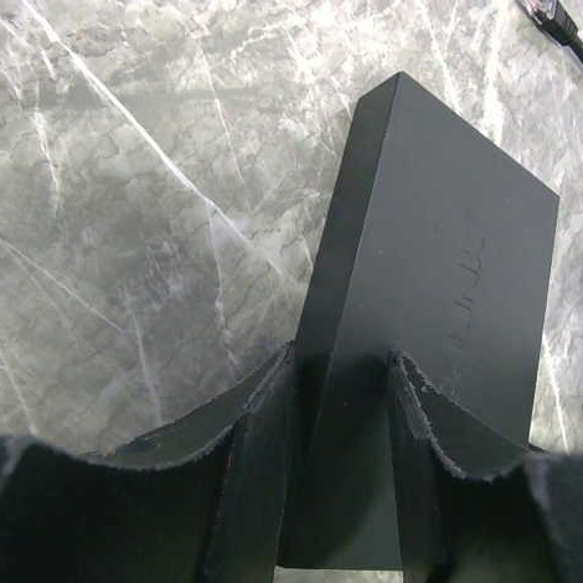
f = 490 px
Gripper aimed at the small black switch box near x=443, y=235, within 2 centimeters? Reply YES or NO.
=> NO
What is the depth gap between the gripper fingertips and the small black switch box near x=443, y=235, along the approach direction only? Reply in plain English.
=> Projected onto the approach axis, the distance from the fingertips to the small black switch box near x=443, y=235 comes to 4.8 centimeters.
